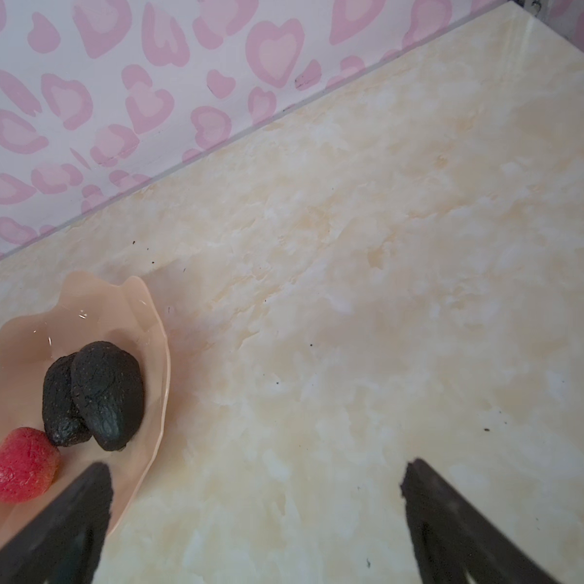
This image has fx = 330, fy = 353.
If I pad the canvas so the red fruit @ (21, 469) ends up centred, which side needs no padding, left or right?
Right.
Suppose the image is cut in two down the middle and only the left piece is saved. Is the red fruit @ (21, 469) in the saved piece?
Yes.
